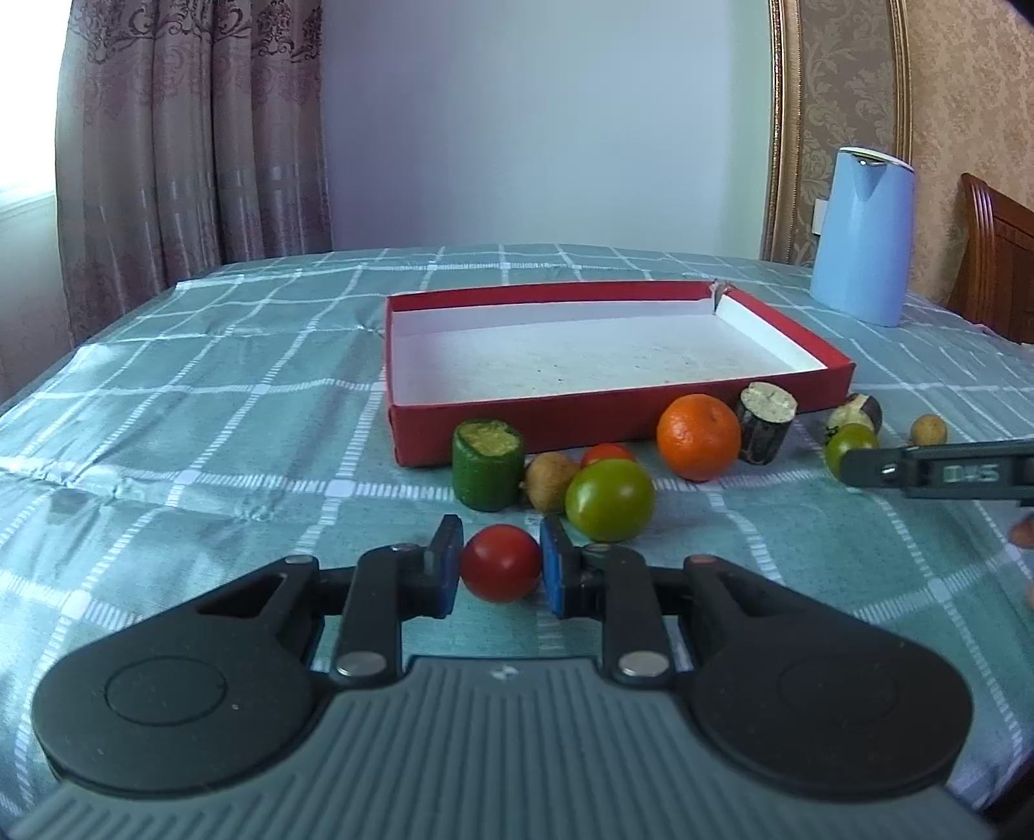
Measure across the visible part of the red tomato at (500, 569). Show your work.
True span ≈ 2.4 cm
Edges: (498, 603), (505, 524)
Span in the image = √((505 - 498)² + (603 - 524)²) = 79 px
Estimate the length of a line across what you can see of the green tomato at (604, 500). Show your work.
True span ≈ 3.6 cm
Edges: (564, 503), (654, 498)
Span in the image = √((654 - 564)² + (503 - 498)²) = 90 px
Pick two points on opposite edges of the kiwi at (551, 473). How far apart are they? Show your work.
True span ≈ 2.7 cm
Edges: (536, 509), (560, 452)
Span in the image = √((560 - 536)² + (509 - 452)²) = 62 px
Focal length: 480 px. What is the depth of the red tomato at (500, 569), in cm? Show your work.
Depth = focal length × true span / span in the image = 480 × 2.4 / 79 = 14.6 cm
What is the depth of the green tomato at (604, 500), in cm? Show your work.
Depth = focal length × true span / span in the image = 480 × 3.6 / 90 = 19.2 cm
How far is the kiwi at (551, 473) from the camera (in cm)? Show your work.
Depth = focal length × true span / span in the image = 480 × 2.7 / 62 = 20.9 cm
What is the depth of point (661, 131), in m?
1.03
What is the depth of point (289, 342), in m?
0.39
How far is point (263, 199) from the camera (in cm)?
112.1
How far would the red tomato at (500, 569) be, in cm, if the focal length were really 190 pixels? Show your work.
Depth = focal length × true span / span in the image = 190 × 2.4 / 79 = 5.8 cm
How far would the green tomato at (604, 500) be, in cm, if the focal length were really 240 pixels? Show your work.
Depth = focal length × true span / span in the image = 240 × 3.6 / 90 = 9.6 cm
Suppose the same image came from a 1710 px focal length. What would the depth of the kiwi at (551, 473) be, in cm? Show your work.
Depth = focal length × true span / span in the image = 1710 × 2.7 / 62 = 74.5 cm
